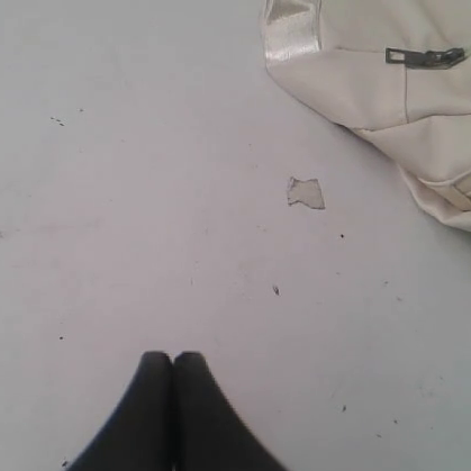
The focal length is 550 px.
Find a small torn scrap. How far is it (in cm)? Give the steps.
Pixel: (302, 191)
Opposite edges: (287, 191), (322, 195)
Apparent size = sqrt((322 - 287)^2 + (195 - 191)^2) = 35 px
Real size: about 2.0 cm
Depth = focal length * real size / apparent size = 550 * 2.0 / 35 = 31.4 cm
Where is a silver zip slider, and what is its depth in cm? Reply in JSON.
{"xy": [411, 59], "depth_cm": 31.3}
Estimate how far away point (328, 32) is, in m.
0.33
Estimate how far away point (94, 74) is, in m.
0.33
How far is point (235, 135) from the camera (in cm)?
32.1
